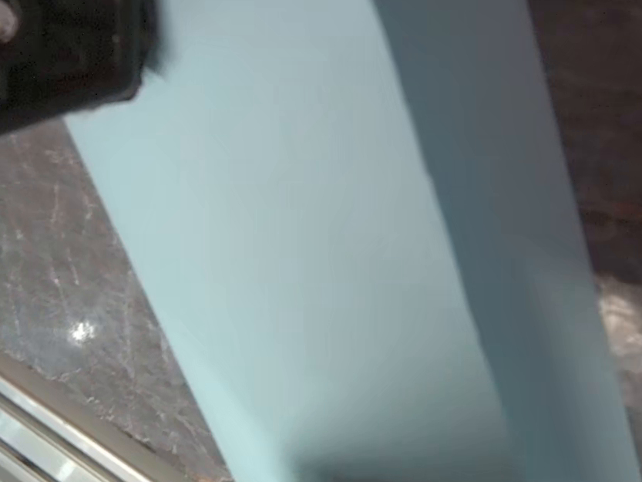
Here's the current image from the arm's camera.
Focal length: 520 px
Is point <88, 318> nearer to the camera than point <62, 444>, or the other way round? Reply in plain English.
Going with point <88, 318>.
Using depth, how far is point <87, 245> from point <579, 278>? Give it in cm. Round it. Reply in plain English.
roughly 13 cm
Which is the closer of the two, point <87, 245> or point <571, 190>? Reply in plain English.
Point <571, 190> is closest.
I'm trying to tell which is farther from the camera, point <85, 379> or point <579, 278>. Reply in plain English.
It's point <85, 379>.
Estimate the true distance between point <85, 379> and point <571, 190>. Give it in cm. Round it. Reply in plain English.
16 cm or so.
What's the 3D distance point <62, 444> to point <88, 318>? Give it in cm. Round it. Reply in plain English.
Best guess: 7 cm.
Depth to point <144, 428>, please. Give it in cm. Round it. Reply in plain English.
About 18 cm.
